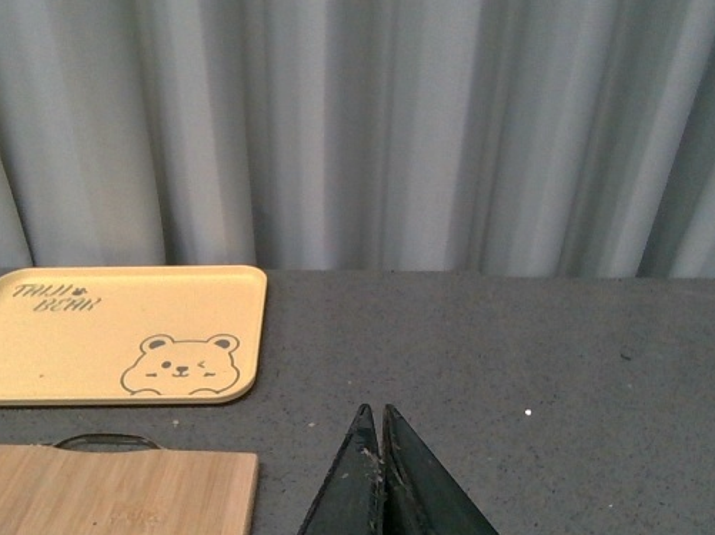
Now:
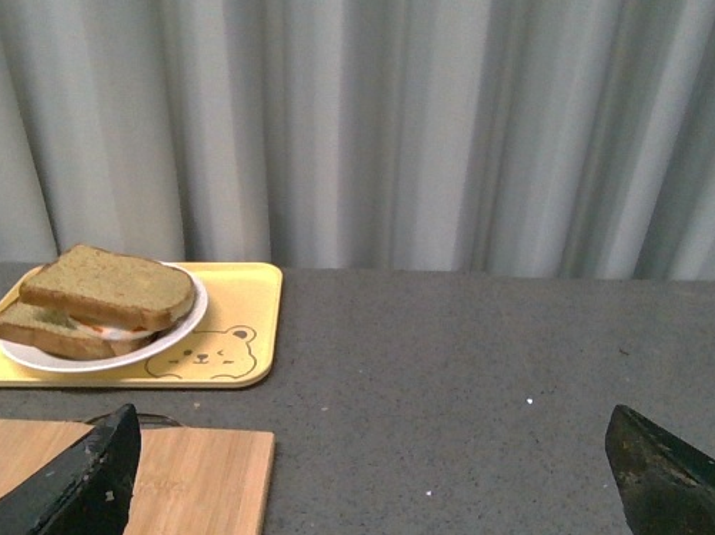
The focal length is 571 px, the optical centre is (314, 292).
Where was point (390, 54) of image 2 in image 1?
[377, 45]
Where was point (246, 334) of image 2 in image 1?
[228, 343]
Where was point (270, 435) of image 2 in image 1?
[253, 457]
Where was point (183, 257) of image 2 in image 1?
[163, 258]
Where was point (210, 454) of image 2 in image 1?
[188, 480]
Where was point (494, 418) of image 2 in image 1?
[491, 432]
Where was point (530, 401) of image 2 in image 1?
[528, 413]
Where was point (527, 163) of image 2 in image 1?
[522, 158]
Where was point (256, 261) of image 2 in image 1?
[238, 264]
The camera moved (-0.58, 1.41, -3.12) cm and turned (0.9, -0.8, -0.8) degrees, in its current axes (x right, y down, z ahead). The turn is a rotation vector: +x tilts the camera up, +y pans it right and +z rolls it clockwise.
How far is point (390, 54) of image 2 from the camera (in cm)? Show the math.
Same point in image 1: (377, 45)
Lens distortion: small
With the camera's turn undone = (377, 45) rotated by (-0.9, 0.8, 0.8) degrees = (388, 56)
Disparity in x = 388 - 390 = -2 px, too small to triangulate
Depth by eye ≈ 63.4 cm
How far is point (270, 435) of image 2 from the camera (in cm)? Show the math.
Same point in image 1: (253, 457)
Lens distortion: small
With the camera's turn undone = (253, 457) rotated by (-0.9, 0.8, 0.8) degrees = (258, 466)
Disparity in y = 466 - 435 = 31 px
Pixels from centre = 466 - 292 = 174 px
Depth = (focal length × move down - pixels from centre × move ahead) / disparity = (571 × 1.41 - 174 × (-3.12)) / 31 = (805.11 - (-542.88)) / 31 = 1347.99 / 31 = 43.5 cm
